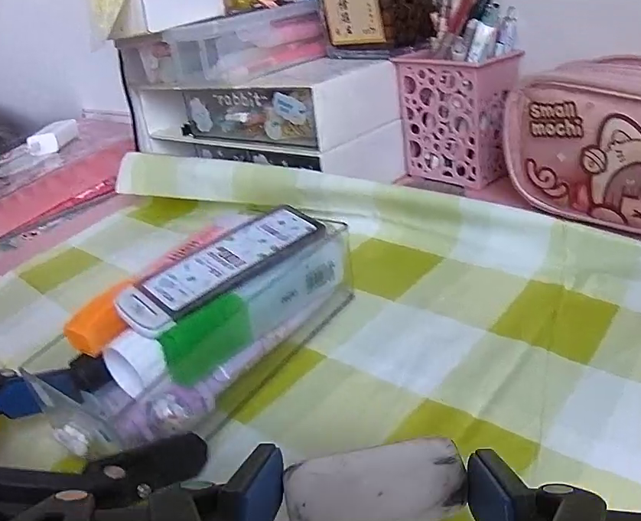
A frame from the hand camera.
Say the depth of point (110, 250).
Point (110, 250) sits about 42.9 cm away.

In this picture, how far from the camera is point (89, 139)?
It's 74.7 cm away.

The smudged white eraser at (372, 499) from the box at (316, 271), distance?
Best guess: 16.5 cm.

